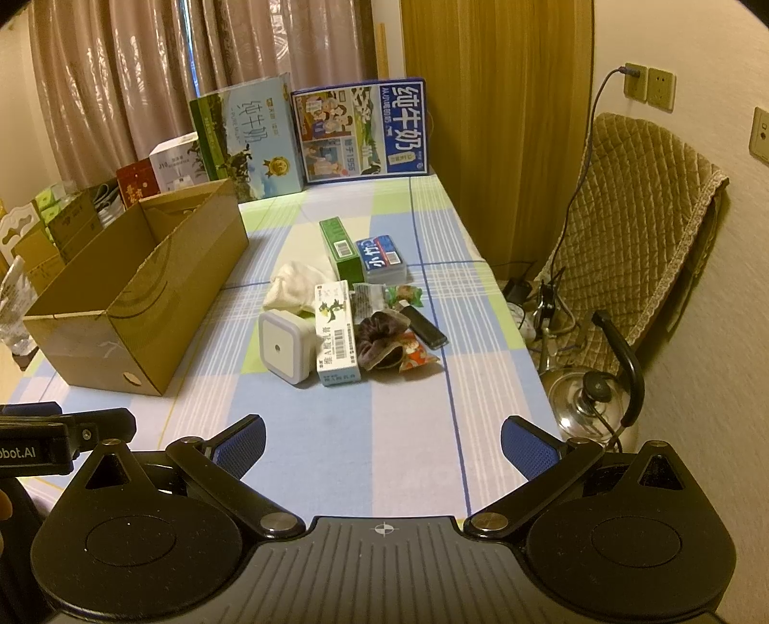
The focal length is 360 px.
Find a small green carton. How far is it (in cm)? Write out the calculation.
Pixel: (342, 254)
Opposite edges: (328, 256), (355, 246)
Apparent size = sqrt((355 - 328)^2 + (256 - 246)^2) = 29 px
Physical size ≈ 3.6 cm
Depth = focal length * physical size / apparent size = 360 * 3.6 / 29 = 44.7 cm
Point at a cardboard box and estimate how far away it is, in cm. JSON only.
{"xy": [116, 321], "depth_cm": 28.3}
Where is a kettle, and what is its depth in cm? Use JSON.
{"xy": [586, 397], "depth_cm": 45.6}
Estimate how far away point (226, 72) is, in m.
1.183
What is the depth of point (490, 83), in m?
0.685
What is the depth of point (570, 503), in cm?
5.7
